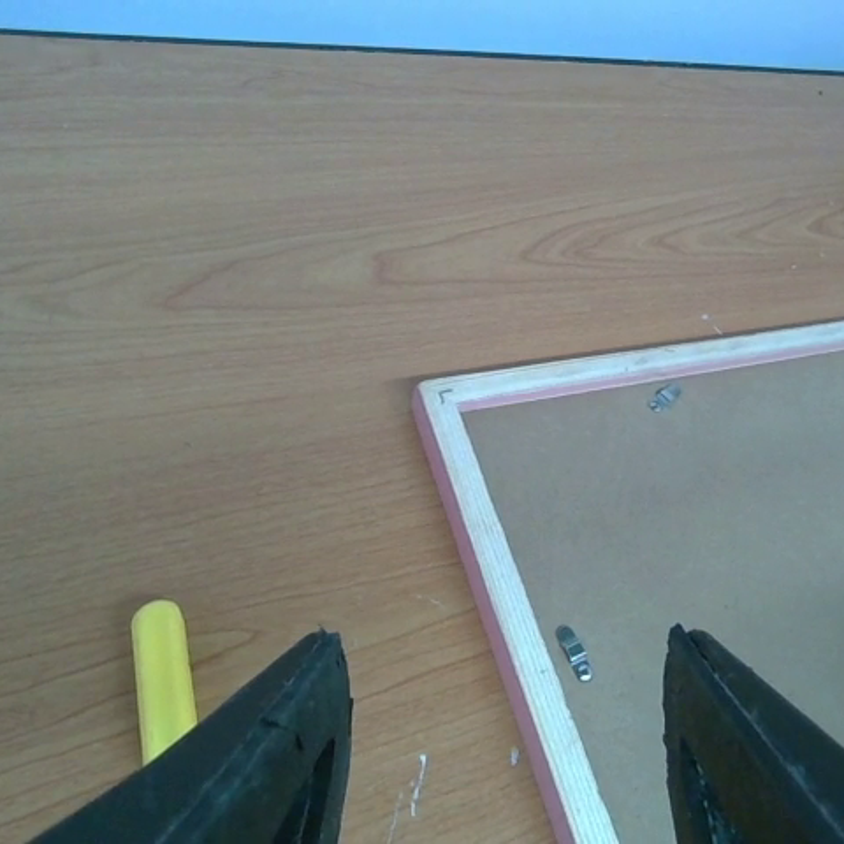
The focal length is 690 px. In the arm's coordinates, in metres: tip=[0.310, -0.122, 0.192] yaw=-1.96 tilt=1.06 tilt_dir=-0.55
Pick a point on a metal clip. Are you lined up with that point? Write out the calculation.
Metal clip: at (575, 651)
Spot straight below the gripper: (365, 806)
Gap right in the picture ~ 0.080 m
Gap up in the picture ~ 0.059 m
Picture right, in the arm's axes = (cos(yaw), sin(yaw)) = (cos(-1.96), sin(-1.96)) = (-0.379, -0.925)
Picture up, in the arm's axes = (-sin(yaw), cos(yaw)) = (0.925, -0.379)
Move = gap right * picture right + gap up * picture up = 0.080 * (-0.379, -0.925) + 0.059 * (0.925, -0.379) = (0.024, -0.096) m
New position = tip + move = (0.310, -0.122) + (0.024, -0.096) = (0.334, -0.218) m
Distance to move = sqrt(0.024**2 + (-0.096)**2) = 0.099 m
Lined up (within 0.02 m)? 0.099 >= 0.02, so no
